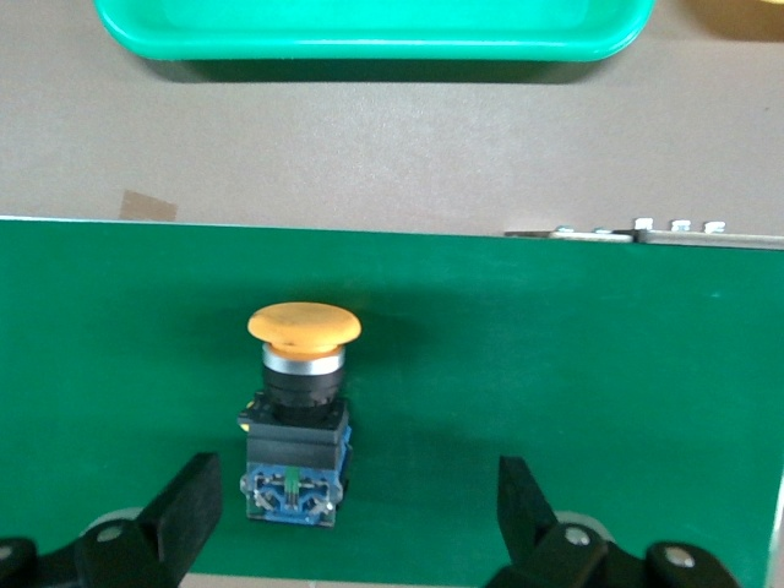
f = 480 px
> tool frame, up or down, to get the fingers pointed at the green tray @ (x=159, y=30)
Up
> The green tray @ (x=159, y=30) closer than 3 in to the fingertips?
No
